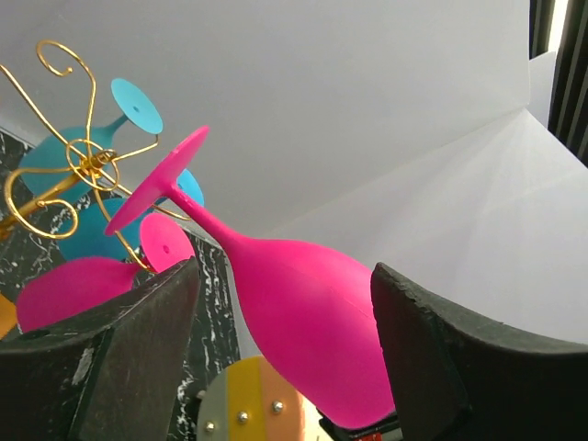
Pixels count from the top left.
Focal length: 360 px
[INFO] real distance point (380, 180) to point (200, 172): 51.5 cm
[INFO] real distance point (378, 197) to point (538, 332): 49.7 cm
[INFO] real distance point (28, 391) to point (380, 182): 105.6 cm
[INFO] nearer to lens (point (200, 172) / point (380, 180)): point (200, 172)
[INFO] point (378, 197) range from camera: 103.3 cm
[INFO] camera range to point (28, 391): 5.5 cm
